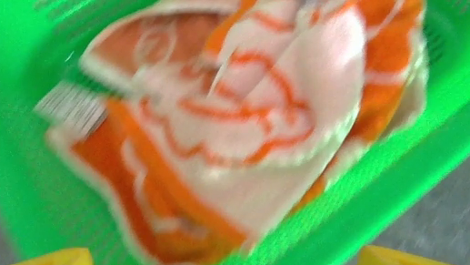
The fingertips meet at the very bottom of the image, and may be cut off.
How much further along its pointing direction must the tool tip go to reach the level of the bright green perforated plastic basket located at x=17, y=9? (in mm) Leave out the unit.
181
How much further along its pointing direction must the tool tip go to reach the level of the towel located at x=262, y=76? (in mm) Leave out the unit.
158
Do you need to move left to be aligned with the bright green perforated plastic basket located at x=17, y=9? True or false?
true
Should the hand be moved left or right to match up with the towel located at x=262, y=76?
right
